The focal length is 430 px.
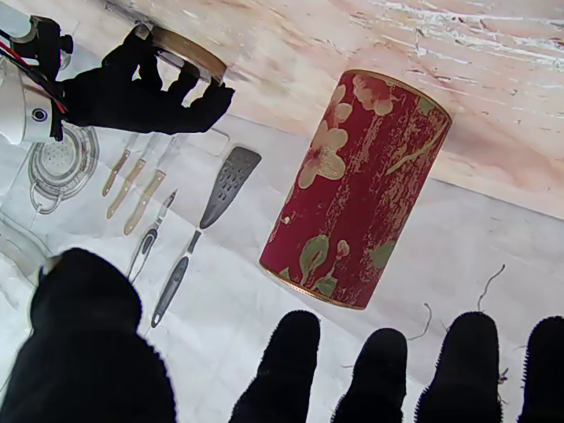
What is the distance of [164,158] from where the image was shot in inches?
37.22

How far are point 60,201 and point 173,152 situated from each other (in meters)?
0.388

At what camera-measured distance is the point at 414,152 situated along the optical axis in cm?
32.5

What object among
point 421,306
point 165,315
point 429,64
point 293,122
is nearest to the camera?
point 429,64

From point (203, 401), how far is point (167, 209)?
0.376m

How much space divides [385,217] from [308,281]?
7.6cm

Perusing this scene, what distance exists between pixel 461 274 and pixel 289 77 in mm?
318

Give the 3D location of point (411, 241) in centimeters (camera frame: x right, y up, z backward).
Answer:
(18.1, -4.2, -58.2)

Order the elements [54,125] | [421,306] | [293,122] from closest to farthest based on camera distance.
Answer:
1. [54,125]
2. [421,306]
3. [293,122]

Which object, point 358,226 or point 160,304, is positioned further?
point 160,304

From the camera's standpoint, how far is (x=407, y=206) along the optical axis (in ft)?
1.112

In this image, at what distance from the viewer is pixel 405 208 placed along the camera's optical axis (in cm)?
33.5

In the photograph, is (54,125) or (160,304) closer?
(54,125)

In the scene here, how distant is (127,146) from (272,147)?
1.404 ft

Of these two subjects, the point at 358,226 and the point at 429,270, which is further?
the point at 429,270

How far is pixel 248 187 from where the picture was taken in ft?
2.544

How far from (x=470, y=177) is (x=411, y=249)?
133 mm

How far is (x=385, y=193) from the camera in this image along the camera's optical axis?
320 mm

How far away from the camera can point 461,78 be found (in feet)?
0.867

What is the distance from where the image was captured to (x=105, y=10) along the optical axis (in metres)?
0.536

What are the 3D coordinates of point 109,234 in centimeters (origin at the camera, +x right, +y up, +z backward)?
(-36.4, -5.3, -96.6)

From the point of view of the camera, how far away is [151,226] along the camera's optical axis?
0.890m

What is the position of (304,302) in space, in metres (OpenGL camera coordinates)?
(0.035, -0.138, -0.642)
